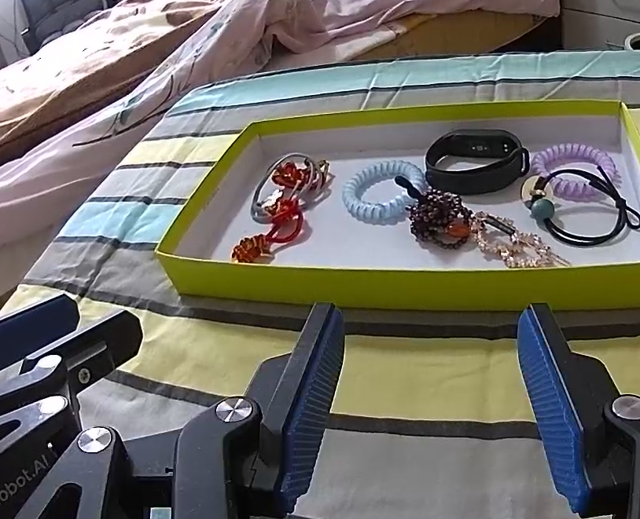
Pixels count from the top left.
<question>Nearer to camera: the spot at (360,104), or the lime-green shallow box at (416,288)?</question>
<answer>lime-green shallow box at (416,288)</answer>
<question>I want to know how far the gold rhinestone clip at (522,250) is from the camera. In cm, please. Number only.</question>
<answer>24</answer>
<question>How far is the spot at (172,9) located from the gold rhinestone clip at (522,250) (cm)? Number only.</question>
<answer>148</answer>
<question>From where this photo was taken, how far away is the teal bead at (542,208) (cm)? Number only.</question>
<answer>24</answer>
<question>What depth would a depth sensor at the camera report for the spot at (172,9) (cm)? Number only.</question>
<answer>135</answer>
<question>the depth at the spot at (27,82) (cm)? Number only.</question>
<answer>124</answer>
